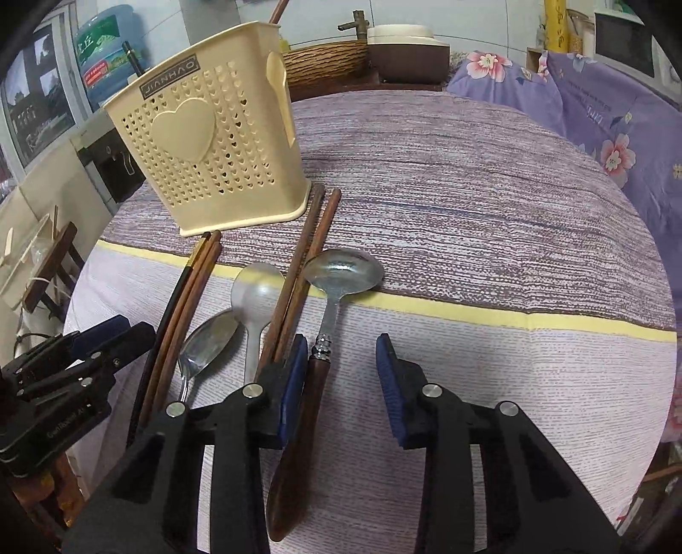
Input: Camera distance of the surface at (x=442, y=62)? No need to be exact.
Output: approximately 495 millimeters
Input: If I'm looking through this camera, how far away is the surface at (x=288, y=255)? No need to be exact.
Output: approximately 181 millimeters
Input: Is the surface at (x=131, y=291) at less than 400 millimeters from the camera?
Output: yes
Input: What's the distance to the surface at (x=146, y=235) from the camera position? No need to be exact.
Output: approximately 242 millimeters
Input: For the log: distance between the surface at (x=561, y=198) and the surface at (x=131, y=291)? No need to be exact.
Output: approximately 420 millimeters
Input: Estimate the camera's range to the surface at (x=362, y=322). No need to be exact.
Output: approximately 140 millimeters
